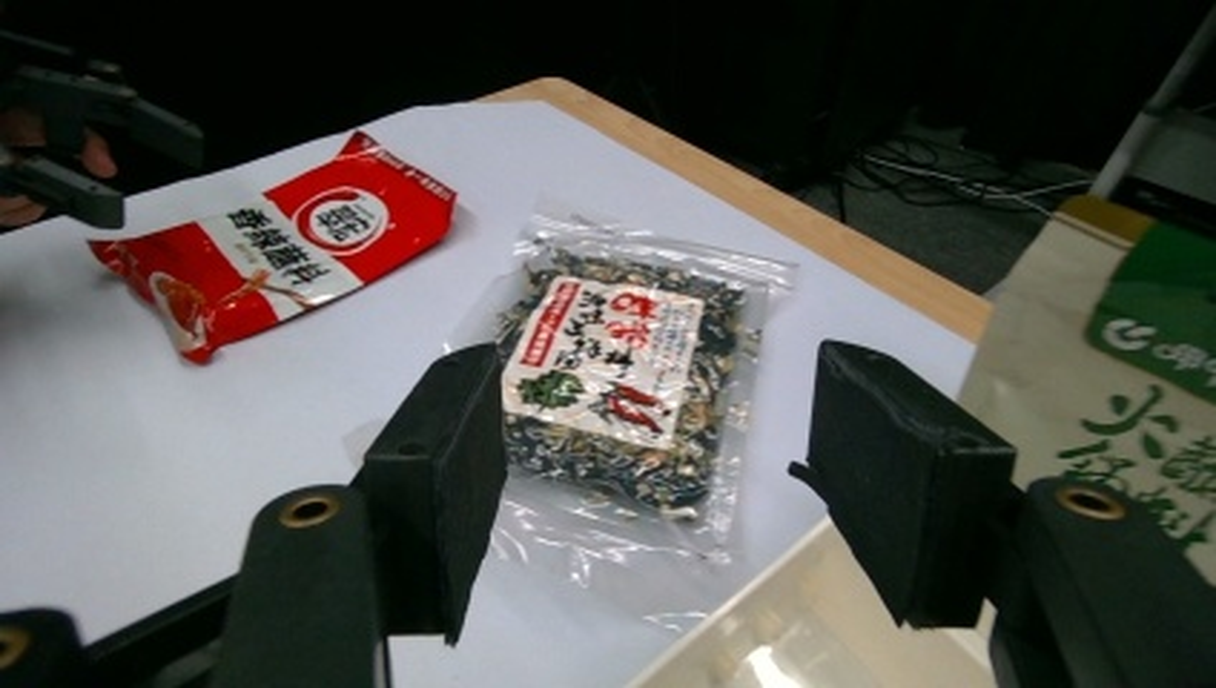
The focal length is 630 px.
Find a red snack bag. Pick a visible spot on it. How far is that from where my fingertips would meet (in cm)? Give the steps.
Where the fingertips would meet: pixel (656, 380), depth ≈ 11.2 cm
Red snack bag: pixel (239, 268), depth ≈ 42.3 cm
Forward = object depth - fingertip depth = 42.3 - 11.2 = 31.1 cm
Right of the fingertips ≈ -26.0 cm
Down from the fingertips ≈ -5.9 cm
Total distance = √(forward² + right² + down²) = √(31.1² + (-26.0)² + (-5.9)²) = 41.0 cm
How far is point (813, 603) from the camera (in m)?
0.27
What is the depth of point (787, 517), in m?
0.31
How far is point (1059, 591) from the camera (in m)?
0.06
